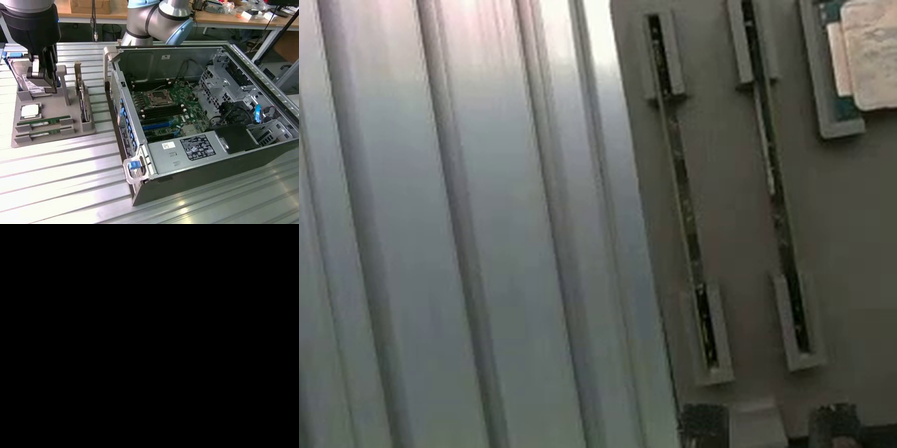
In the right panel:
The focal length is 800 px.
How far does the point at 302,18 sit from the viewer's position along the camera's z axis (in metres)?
0.339

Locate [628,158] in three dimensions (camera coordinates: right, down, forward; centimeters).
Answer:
(1.3, -2.7, 32.7)

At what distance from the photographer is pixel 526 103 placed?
0.330 metres

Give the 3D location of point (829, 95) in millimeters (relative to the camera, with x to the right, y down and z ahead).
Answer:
(89, -50, 297)

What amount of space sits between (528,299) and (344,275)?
0.076m

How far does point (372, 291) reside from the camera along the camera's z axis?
345 millimetres

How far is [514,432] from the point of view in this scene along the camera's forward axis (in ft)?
1.123

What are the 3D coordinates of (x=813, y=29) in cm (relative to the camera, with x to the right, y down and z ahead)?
(8.2, -7.5, 29.5)

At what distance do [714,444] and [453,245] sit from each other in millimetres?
226

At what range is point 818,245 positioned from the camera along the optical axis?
312 millimetres

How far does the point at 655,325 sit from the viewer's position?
33.1 cm

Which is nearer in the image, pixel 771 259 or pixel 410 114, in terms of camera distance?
pixel 771 259

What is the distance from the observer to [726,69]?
1.019ft

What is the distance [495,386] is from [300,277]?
0.092m

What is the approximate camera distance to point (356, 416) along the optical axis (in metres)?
0.350

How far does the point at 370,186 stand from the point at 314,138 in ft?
0.099

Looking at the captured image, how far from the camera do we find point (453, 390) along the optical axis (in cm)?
34.4

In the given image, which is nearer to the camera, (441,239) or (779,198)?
(779,198)

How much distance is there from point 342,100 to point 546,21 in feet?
0.293

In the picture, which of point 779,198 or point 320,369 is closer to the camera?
point 779,198

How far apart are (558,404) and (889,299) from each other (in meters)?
0.143
